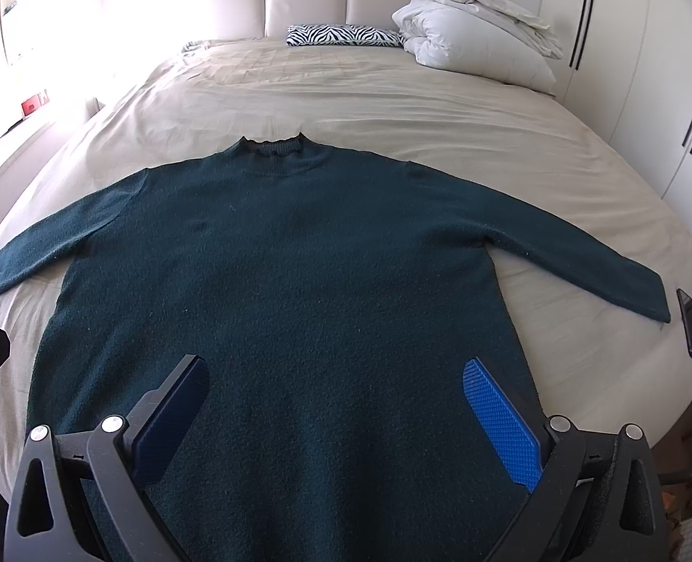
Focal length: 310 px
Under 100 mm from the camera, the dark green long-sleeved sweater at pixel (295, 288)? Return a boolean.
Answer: false
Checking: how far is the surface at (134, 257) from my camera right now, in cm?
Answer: about 25.3 cm
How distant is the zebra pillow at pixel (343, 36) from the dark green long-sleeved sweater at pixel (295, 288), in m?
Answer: about 1.337 m
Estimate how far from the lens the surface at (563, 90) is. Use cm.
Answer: about 120.4 cm
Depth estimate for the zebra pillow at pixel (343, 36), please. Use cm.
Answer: about 104.5 cm
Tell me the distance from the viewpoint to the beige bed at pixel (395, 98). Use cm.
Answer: about 58.7 cm
